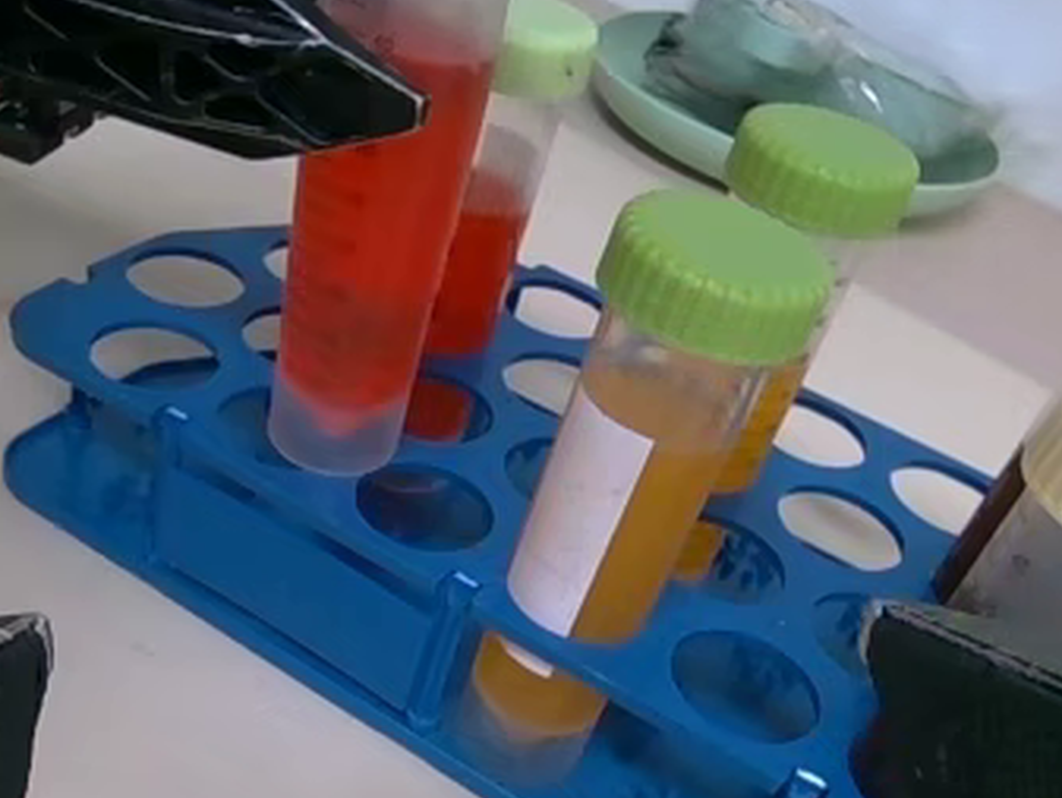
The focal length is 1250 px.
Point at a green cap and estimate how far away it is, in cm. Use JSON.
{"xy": [704, 272], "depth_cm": 18.2}
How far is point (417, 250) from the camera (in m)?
0.218
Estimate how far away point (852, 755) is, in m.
0.216
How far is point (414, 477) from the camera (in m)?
0.260
